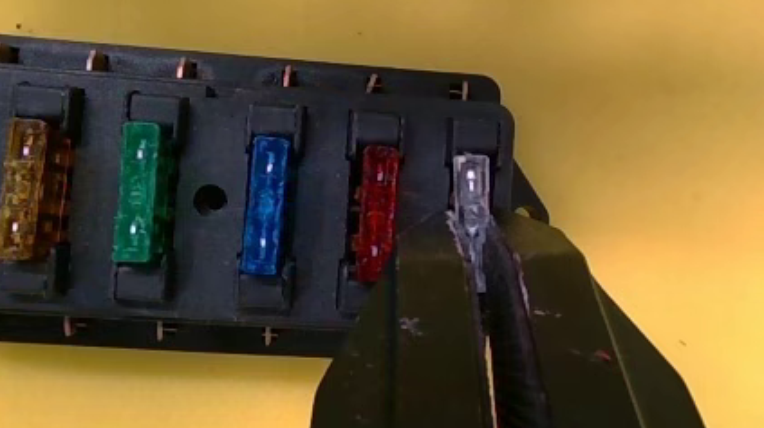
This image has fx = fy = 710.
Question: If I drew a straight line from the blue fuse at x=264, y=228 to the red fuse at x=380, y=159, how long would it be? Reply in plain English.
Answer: The Euclidean distance from the blue fuse at x=264, y=228 to the red fuse at x=380, y=159 measures 20 millimeters.

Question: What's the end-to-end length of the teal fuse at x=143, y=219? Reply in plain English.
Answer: Along its longest axis, the teal fuse at x=143, y=219 measures 20 millimeters.

